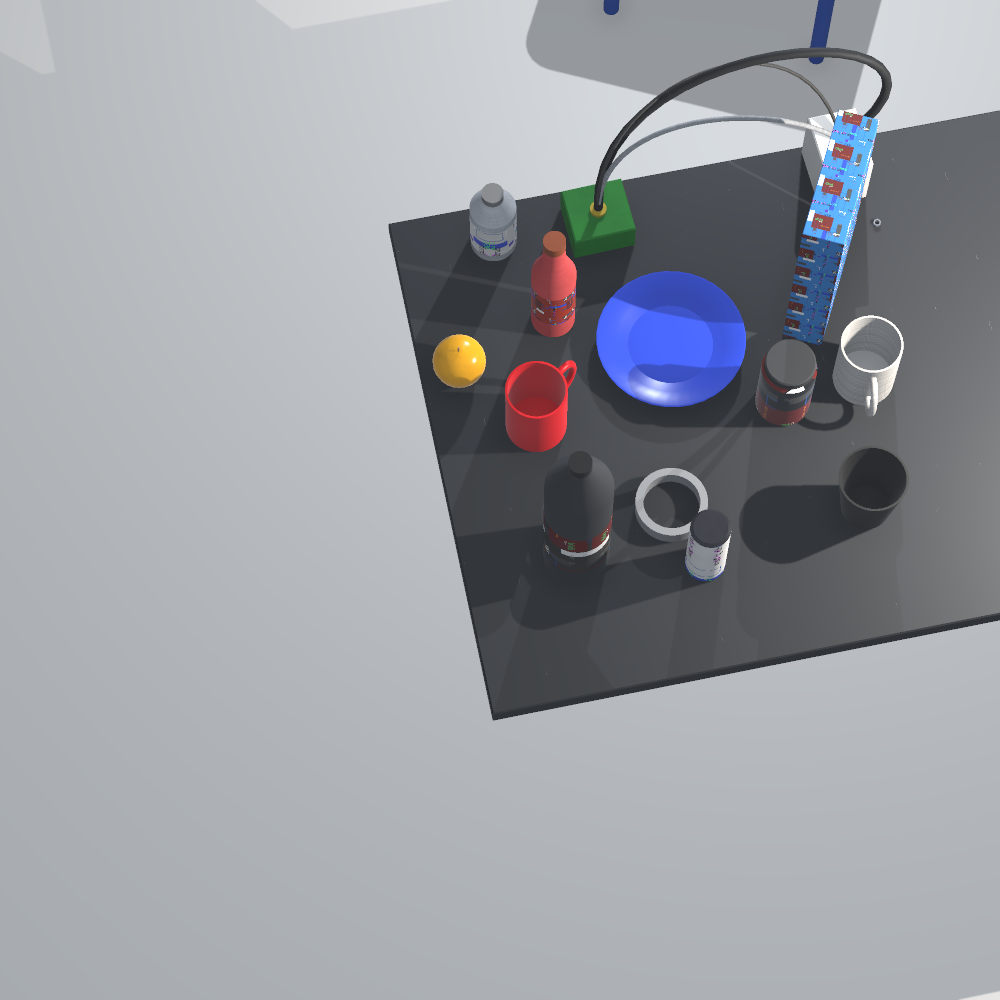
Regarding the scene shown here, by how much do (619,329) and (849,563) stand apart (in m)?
0.451

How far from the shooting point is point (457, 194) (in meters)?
5.095

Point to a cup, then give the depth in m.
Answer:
(871,485), 3.863 m

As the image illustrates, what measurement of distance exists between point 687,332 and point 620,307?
0.098m

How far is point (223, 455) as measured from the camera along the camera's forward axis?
4915 millimetres

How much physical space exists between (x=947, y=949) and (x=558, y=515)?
1.354 m

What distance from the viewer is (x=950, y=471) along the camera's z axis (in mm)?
3877

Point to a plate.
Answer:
[671,339]

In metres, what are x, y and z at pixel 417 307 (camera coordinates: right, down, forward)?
(-0.113, -0.264, 3.972)

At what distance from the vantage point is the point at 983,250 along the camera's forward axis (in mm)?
3997

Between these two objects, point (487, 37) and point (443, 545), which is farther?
point (487, 37)

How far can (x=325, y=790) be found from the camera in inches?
184.91

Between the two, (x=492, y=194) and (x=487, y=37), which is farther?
(x=487, y=37)

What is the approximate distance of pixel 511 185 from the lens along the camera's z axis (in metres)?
5.100

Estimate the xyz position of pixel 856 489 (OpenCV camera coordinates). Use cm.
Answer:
(47.6, -1.4, 386.4)

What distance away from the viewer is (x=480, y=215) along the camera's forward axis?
3.901 m

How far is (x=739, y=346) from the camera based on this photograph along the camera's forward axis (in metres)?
3.925

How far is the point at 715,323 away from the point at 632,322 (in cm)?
11.3
